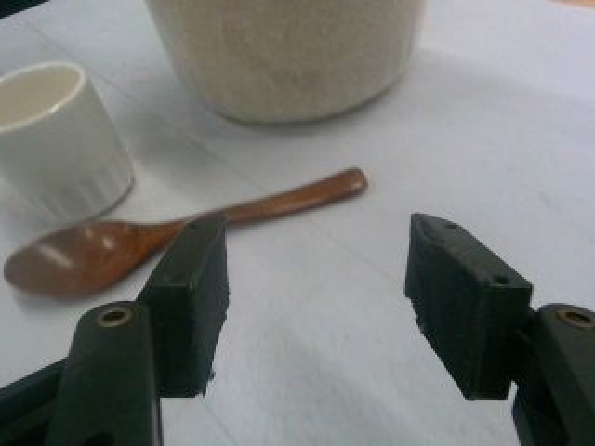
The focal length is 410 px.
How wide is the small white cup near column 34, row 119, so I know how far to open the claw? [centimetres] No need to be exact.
6 cm
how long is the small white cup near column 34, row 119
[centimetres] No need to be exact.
9 cm
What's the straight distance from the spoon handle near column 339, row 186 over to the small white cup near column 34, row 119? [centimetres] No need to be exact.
15 cm
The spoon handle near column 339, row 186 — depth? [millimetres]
214 mm
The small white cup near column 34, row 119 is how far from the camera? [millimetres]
181 mm
